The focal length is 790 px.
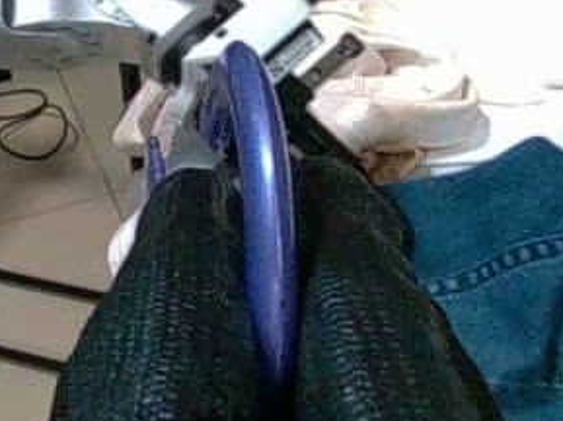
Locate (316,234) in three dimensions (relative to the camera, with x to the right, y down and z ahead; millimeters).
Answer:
(3, 2, 76)

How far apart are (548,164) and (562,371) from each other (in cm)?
11.2

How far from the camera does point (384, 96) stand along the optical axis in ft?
1.46

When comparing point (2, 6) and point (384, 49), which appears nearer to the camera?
point (2, 6)

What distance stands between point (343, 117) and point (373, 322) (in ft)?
1.18

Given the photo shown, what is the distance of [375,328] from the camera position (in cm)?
6.5

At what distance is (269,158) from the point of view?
0.248 feet

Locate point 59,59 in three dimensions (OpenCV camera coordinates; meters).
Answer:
(-0.107, -0.072, 0.365)

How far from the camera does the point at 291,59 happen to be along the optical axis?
0.34 meters

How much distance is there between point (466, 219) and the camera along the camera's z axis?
38.1cm

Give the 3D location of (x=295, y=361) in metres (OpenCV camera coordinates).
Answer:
(0.001, 0.013, 0.069)

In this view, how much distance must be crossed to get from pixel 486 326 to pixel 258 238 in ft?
0.96

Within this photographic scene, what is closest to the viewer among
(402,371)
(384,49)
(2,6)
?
(402,371)

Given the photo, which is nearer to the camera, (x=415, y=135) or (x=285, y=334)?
(x=285, y=334)

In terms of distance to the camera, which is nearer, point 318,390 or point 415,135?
point 318,390

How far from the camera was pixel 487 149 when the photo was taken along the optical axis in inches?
18.30

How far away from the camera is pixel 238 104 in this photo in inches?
3.25

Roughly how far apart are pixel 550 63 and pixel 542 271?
0.652 feet

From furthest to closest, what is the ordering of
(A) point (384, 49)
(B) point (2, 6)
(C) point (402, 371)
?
1. (A) point (384, 49)
2. (B) point (2, 6)
3. (C) point (402, 371)

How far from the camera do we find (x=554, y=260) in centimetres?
36.7

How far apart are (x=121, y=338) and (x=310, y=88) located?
0.30 m

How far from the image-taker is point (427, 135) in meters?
0.45
